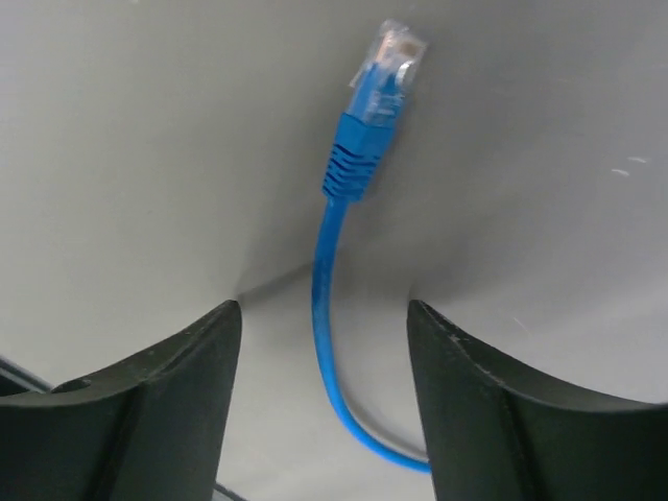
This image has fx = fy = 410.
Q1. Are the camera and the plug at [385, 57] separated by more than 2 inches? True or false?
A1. True.

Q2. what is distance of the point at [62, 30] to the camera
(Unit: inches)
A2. 3.9 inches.

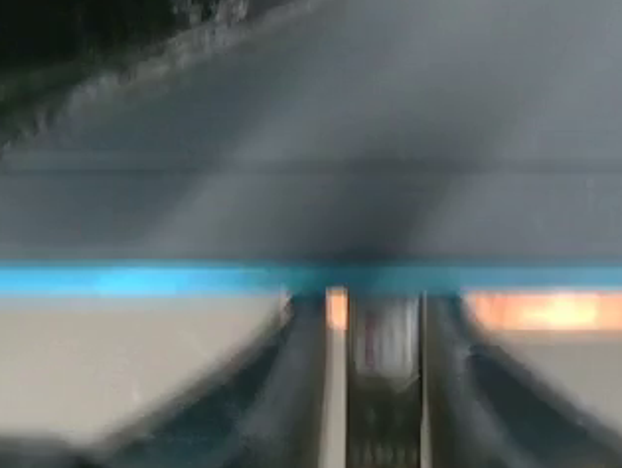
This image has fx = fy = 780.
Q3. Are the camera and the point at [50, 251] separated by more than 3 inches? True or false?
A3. True.

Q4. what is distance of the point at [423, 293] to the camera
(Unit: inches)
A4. 5.0 inches.

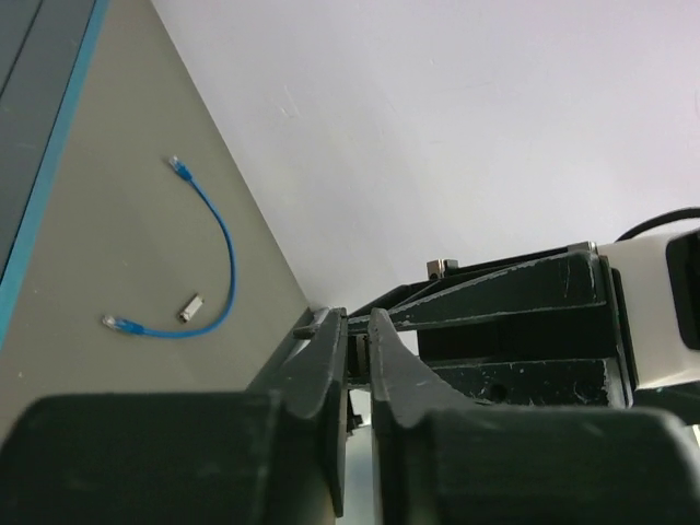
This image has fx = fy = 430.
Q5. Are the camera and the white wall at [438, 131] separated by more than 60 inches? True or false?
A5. False.

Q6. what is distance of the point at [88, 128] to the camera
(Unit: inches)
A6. 20.5 inches.

